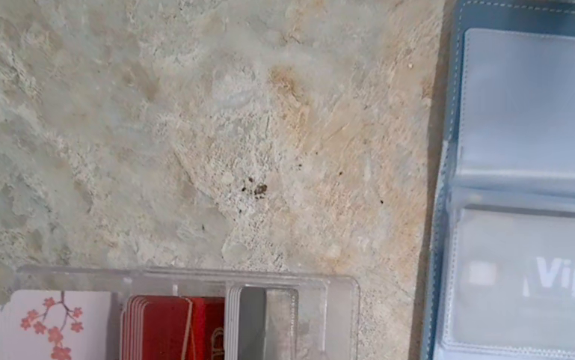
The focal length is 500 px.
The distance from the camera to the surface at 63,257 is 21.9 cm.
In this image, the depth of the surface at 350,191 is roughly 22.3 cm.
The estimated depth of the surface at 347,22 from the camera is 23.7 cm.
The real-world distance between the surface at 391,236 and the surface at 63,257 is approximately 14.5 cm.
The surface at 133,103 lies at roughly 23.1 cm from the camera.
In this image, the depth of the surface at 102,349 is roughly 16.2 cm.
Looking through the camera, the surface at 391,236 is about 22.0 cm away.
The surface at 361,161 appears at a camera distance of 22.6 cm.
